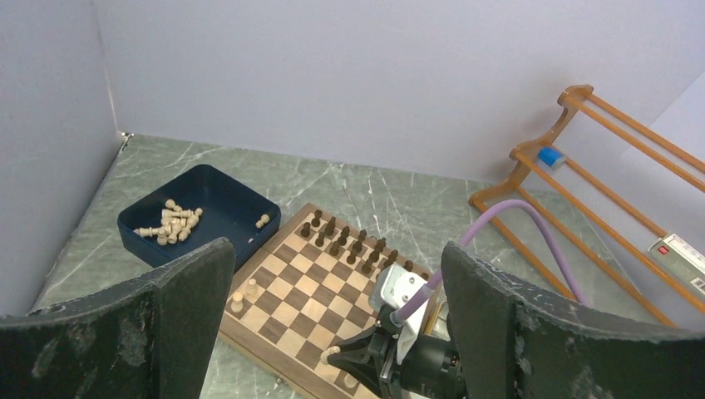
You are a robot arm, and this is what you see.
Operator: What's the spatial distance between point x=660, y=118 and point x=111, y=220 (mm)?
Robot: 1177
Operator: Determine the additional camera distance of point x=369, y=145 over point x=53, y=166. Use mm.
Robot: 316
Operator: Which one is deeper in the image, point x=660, y=118 or point x=472, y=271?
Robot: point x=660, y=118
Operator: Distance of point x=436, y=146 relative to point x=369, y=145 (mm)?
Robot: 161
Operator: the camera and point x=111, y=220 less than 800 mm apart?
Robot: yes
Operator: Can you tell me which is farther away, point x=125, y=261 or point x=436, y=146?
Robot: point x=436, y=146
Operator: Q: distance between point x=53, y=166 and point x=125, y=261 (mm)?
Robot: 168
